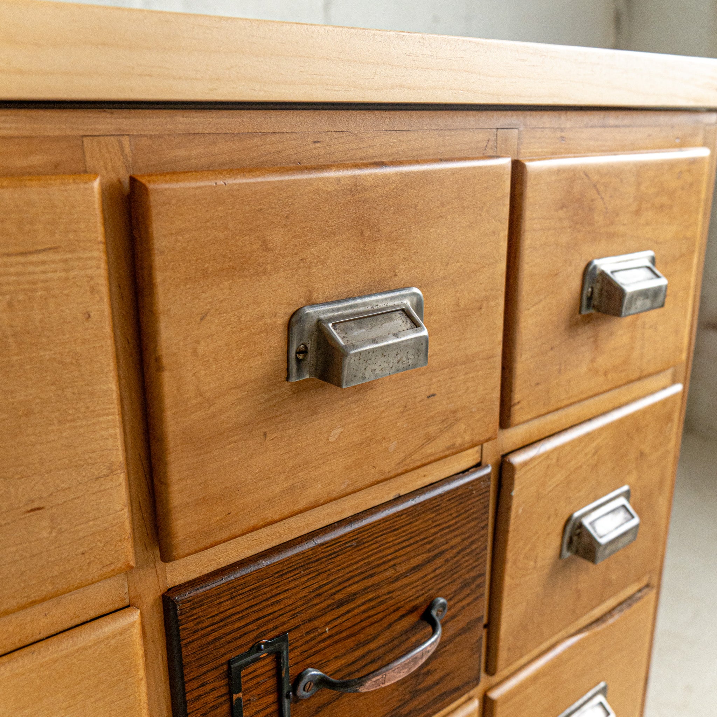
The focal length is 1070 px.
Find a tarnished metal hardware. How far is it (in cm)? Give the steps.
Pixel: (383, 673)
Edges: (300, 697), (440, 633)
Size in pixels = √((440 - 300)² + (697 - 633)²) = 154 px
True size ≈ 9.5 cm
Distance from the camera = focal length × true size / size in pixels = 1070 × 9.5 / 154 = 66.0 cm
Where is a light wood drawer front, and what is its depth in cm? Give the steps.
Pixel: (250, 307)
Edges: (155, 476), (508, 160)
Size in pixels = √((508 - 155)² + (476 - 160)²) = 474 px
True size ≈ 25.3 cm
Distance from the camera = focal length × true size / size in pixels = 1070 × 25.3 / 474 = 57.1 cm
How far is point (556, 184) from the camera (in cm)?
66.6
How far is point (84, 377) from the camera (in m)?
0.511
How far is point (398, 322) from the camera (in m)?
0.585
